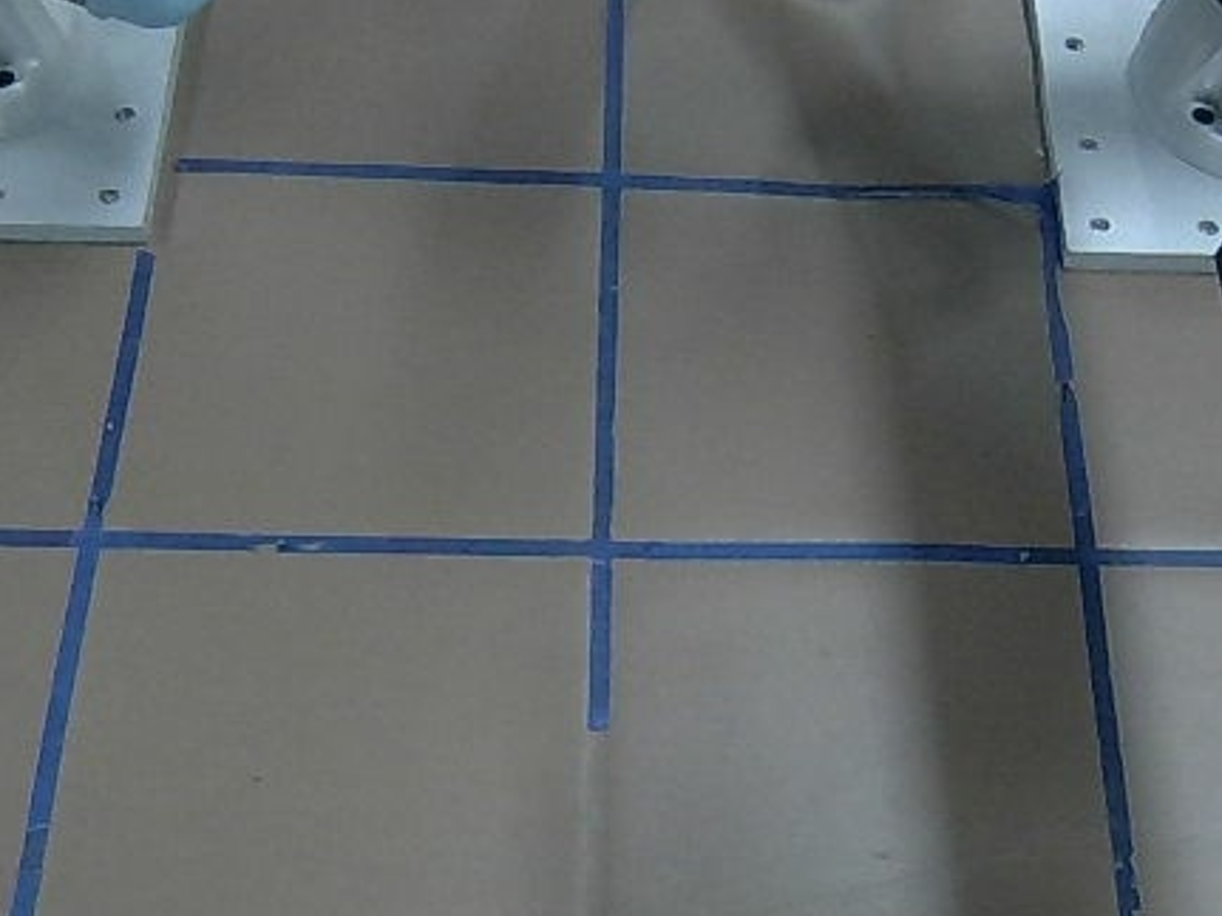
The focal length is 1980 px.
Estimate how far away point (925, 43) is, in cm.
115.1
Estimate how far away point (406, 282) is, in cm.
104.4
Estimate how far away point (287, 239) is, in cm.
105.4
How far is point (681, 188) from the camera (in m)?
1.09
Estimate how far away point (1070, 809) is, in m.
0.91
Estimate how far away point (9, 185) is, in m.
1.05
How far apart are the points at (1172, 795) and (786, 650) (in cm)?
19.3
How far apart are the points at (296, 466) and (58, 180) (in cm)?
22.4
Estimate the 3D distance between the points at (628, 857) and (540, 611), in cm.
13.8
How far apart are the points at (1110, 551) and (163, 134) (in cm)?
56.5
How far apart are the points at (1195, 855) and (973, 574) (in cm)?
17.9
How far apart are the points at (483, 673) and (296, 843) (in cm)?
12.0
